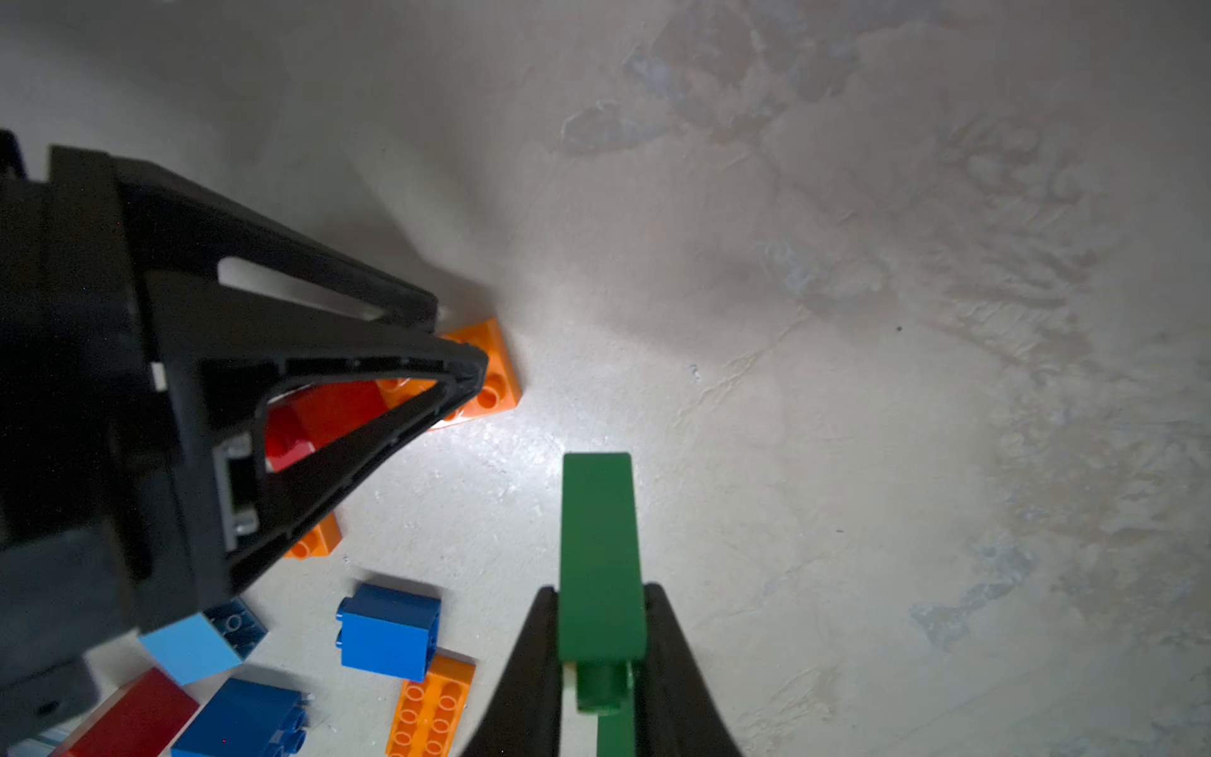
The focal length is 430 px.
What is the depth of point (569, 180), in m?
0.145
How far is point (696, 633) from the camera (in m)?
0.204
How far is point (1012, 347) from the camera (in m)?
0.157
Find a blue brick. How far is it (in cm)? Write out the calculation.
Pixel: (388, 621)
Edges: (342, 622), (436, 642)
Size in pixels = √((436 - 342)² + (642 - 622)²) = 96 px
Physical size ≈ 4.2 cm
Distance from the camera = focal length × physical size / size in pixels = 430 × 4.2 / 96 = 18.8 cm
